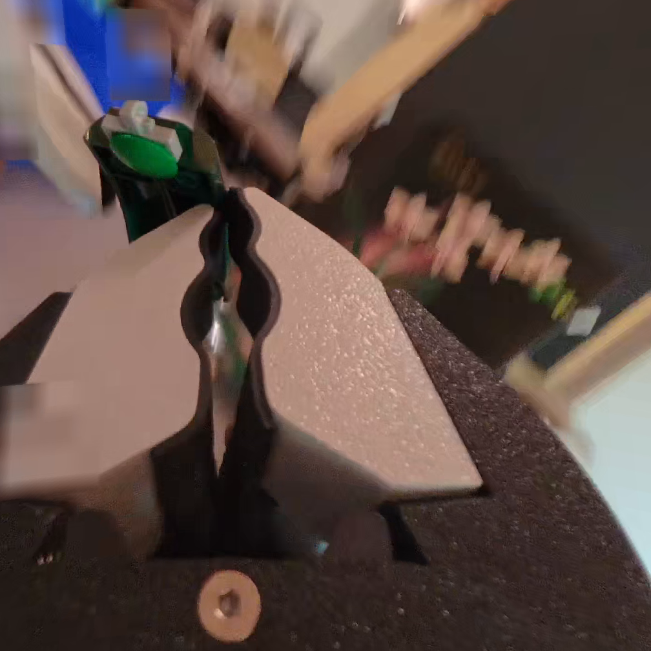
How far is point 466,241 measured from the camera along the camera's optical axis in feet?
1.386

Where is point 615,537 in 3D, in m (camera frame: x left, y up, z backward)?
(-0.031, -0.022, -0.070)

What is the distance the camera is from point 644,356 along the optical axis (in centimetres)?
452.7

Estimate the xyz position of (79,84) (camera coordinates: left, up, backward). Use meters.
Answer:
(0.087, 0.086, -0.161)

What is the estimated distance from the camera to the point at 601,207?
1.618 ft

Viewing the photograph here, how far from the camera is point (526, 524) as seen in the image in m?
0.069

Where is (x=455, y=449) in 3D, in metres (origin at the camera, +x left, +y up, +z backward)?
(-0.016, -0.015, -0.075)

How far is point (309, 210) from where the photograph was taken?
0.421m

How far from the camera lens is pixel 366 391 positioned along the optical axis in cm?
8.0

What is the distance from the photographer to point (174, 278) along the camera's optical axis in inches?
3.67

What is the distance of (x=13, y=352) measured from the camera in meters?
0.075

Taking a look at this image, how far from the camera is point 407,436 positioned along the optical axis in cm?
7.6
